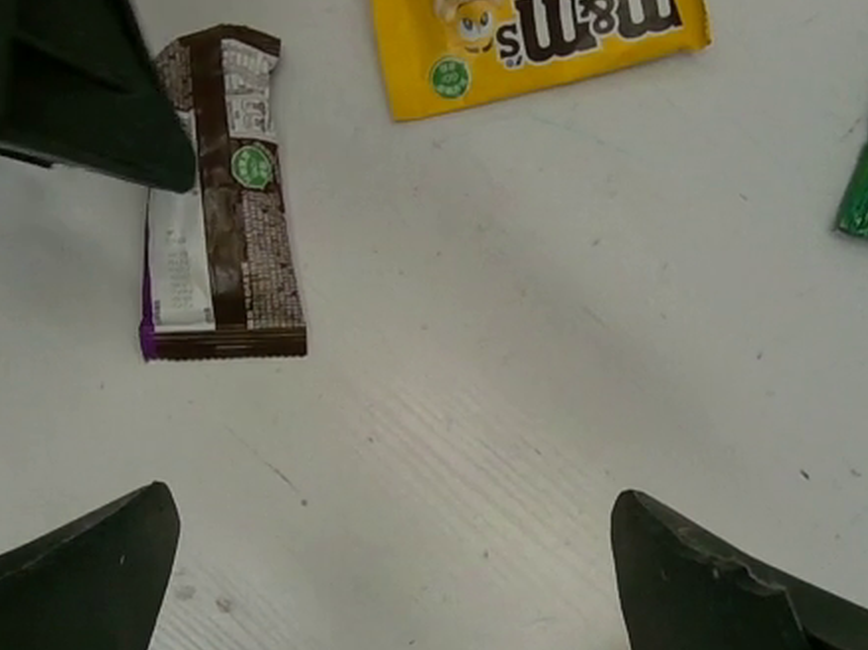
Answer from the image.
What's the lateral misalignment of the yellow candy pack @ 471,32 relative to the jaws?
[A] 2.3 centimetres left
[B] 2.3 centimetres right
[B]
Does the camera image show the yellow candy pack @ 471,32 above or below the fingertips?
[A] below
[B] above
[B]
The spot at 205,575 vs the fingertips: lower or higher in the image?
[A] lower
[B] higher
[A]
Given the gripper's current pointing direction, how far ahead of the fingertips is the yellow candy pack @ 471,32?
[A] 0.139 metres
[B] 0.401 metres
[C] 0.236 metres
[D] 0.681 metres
[C]
